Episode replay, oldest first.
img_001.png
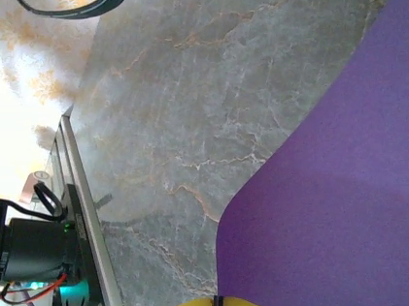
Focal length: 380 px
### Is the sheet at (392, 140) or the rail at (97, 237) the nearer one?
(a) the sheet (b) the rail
a

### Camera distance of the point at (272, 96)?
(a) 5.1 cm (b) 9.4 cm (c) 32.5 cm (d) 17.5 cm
d

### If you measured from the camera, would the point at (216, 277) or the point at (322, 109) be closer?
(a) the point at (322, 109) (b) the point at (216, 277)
a

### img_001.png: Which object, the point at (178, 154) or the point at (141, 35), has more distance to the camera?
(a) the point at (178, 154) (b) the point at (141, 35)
b

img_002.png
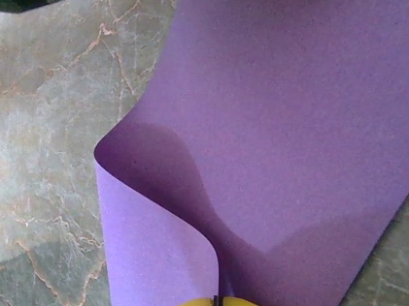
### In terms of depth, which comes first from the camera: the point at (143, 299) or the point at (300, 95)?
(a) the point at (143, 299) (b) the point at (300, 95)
b

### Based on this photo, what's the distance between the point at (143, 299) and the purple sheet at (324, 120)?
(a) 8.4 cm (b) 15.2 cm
a

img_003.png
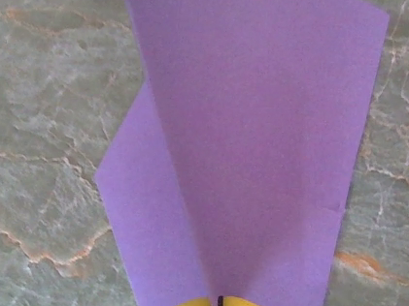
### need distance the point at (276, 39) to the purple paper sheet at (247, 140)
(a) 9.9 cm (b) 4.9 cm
b

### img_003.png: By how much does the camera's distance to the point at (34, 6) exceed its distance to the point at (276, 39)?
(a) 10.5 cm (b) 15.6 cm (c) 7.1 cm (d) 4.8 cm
c

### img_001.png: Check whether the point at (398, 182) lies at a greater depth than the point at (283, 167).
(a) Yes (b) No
b

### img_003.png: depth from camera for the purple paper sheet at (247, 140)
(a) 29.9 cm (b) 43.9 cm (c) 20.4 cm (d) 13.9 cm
d

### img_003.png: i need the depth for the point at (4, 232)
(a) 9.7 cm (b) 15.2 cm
b

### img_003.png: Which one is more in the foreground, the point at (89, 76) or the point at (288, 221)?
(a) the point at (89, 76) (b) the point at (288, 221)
b

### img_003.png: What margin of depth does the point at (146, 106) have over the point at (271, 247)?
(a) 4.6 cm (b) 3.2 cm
a

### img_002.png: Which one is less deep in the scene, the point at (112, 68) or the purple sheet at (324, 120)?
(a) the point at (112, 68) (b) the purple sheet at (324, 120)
b

